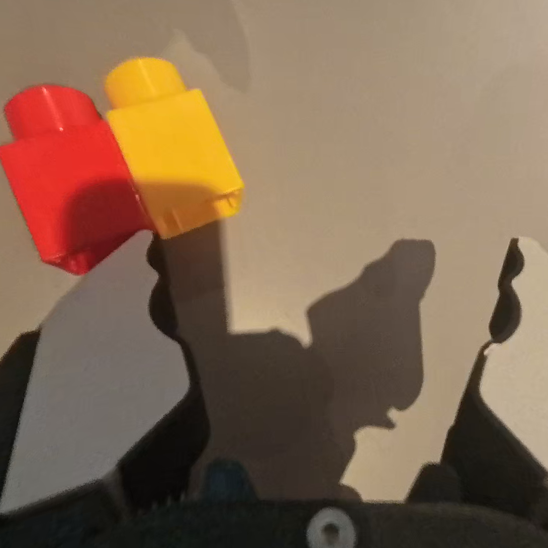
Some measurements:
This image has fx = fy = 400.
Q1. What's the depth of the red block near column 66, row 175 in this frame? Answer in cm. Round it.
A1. 13

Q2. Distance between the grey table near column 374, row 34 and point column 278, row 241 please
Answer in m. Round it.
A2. 0.12

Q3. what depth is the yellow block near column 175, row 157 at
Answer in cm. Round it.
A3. 14

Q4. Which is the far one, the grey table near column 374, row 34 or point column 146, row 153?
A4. grey table near column 374, row 34

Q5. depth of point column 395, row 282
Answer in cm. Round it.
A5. 17

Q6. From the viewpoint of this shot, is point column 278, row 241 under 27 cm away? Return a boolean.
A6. True

